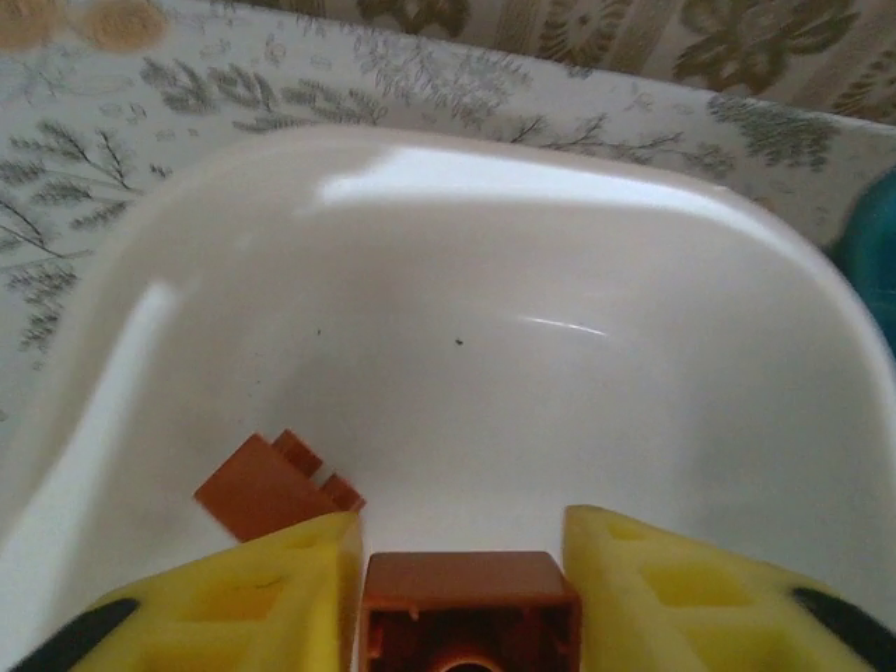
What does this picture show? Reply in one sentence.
A gripper with two yellow fingers holds a reddish-brown toy brick over a white plastic tub, where another similar brick lies, on a cloth with a plant pattern.
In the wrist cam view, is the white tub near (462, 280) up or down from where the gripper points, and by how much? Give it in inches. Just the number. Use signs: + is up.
0.6
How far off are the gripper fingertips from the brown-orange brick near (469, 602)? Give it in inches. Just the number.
0.9
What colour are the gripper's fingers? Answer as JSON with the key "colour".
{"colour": "yellow"}
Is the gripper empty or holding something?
Holding something
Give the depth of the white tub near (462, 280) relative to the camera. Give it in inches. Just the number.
6.3
